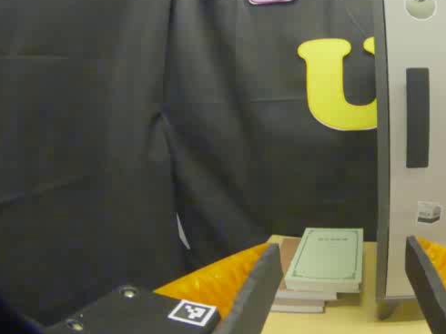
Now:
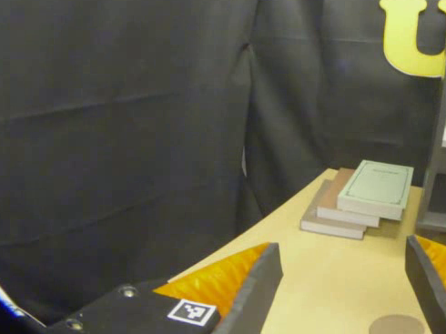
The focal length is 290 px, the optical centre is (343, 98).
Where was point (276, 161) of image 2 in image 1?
[215, 230]
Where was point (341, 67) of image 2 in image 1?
[264, 129]
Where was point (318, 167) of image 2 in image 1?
[261, 234]
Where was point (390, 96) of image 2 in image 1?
[323, 155]
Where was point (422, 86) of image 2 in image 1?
[356, 142]
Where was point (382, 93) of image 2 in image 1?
[314, 153]
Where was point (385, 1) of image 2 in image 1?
[304, 48]
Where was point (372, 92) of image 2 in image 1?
[303, 153]
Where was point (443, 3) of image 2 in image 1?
[369, 42]
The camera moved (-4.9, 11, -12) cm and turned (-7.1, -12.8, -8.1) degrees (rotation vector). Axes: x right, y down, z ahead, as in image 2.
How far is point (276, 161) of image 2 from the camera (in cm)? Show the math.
Same point in image 1: (215, 230)
Lens distortion: too large to triangulate
Depth by eye ≈ 121.2 cm
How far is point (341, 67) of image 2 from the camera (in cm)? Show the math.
Same point in image 1: (264, 129)
Lens distortion: too large to triangulate
Depth by eye ≈ 110.9 cm
